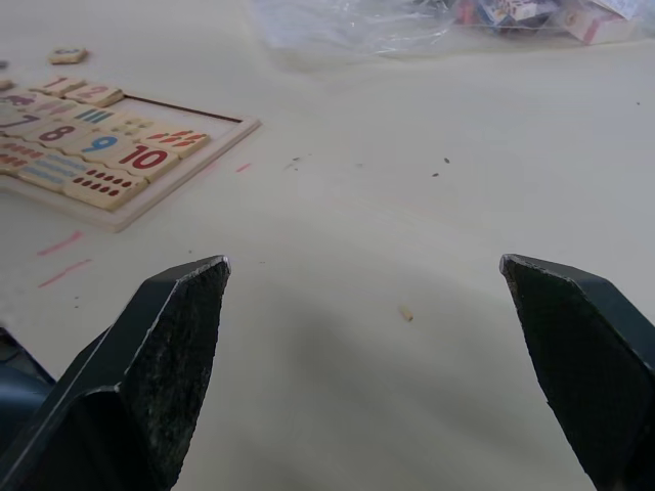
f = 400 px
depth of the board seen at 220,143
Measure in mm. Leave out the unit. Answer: 247
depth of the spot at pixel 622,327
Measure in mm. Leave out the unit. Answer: 63
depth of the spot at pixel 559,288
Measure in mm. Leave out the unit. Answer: 77
